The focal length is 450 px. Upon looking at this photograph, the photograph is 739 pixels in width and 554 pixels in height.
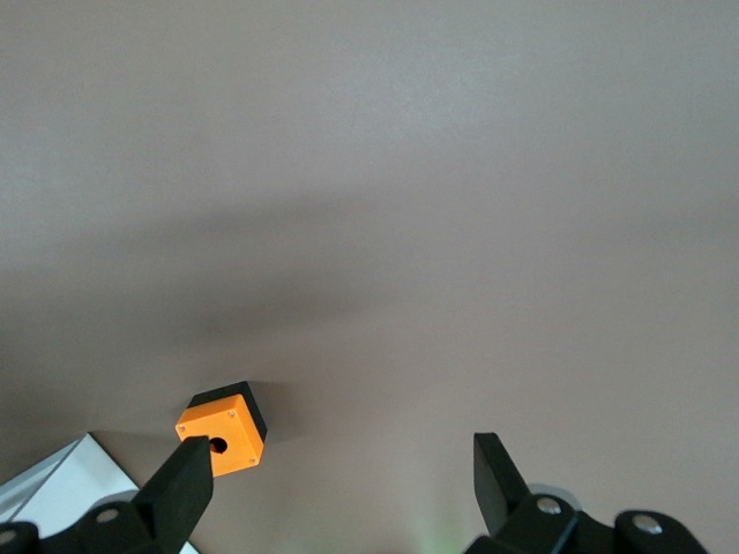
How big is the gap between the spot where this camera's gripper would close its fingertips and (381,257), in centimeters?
36.0

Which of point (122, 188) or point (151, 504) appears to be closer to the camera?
point (151, 504)

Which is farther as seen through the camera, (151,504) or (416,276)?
(416,276)

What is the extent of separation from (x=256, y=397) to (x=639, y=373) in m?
0.491

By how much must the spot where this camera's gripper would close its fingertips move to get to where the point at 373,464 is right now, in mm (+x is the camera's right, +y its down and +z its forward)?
(12, 188, 430)

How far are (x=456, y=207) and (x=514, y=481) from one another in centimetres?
41.2

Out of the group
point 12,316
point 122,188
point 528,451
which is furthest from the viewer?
point 528,451

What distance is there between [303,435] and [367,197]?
1.032 feet

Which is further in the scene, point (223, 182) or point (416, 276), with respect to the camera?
point (416, 276)

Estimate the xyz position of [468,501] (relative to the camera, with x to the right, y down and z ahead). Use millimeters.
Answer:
(134, 311, 621)

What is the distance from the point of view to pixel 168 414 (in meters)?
0.556

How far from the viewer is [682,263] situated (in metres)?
0.535

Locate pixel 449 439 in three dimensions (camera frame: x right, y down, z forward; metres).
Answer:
(0.102, 0.212, 0.588)

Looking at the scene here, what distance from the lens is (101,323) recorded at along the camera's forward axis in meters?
0.517

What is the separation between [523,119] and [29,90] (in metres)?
0.507

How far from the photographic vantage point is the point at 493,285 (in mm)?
530

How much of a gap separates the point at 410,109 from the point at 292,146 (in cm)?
13.0

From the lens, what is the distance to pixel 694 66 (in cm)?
47.0

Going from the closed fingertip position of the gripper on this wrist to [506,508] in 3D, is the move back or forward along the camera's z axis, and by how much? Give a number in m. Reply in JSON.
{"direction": "back", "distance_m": 0.047}

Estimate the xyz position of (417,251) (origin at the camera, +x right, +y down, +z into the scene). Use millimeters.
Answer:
(52, -32, 513)

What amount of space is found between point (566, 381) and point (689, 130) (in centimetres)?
32.4

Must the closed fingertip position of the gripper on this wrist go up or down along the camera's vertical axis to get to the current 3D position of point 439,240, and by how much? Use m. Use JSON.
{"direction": "up", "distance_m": 0.103}

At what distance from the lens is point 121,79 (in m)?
0.445

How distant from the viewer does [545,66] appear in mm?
463

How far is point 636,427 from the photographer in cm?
60.0

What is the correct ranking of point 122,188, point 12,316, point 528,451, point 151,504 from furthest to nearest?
point 528,451 → point 12,316 → point 122,188 → point 151,504

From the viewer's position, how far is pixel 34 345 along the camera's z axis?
1.706ft
